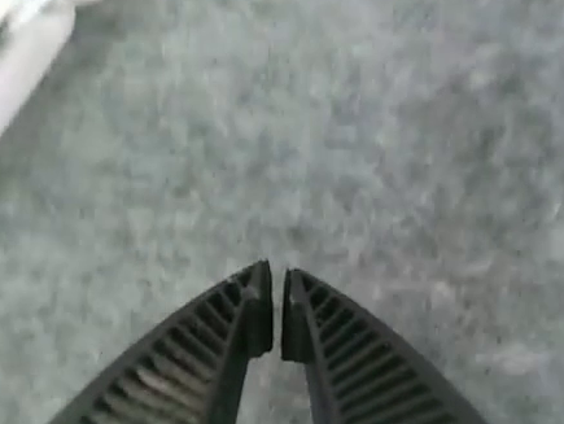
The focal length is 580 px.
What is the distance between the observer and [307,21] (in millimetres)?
147

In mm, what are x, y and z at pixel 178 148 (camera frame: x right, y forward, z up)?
(-25, 145, 16)

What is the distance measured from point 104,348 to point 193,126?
0.185 feet

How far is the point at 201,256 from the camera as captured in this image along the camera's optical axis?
0.466 feet

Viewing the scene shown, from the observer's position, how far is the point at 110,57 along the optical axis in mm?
147

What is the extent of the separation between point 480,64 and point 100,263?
0.346 ft

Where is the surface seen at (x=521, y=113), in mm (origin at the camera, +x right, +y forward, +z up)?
(60, 143, 25)

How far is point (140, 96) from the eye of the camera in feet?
0.480

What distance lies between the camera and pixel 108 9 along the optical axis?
14.9 cm

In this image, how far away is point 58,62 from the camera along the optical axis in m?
0.147

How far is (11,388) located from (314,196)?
0.270ft

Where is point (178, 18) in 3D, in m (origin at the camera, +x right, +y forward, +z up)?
(-0.026, 0.148, 0.049)

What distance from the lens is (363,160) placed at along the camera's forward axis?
0.143 meters

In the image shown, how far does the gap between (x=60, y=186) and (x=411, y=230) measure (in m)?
0.085

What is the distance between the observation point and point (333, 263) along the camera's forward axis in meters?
0.141

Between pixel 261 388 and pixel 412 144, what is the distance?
0.227ft

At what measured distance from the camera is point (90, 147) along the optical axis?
0.477 ft

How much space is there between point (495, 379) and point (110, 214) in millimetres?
100
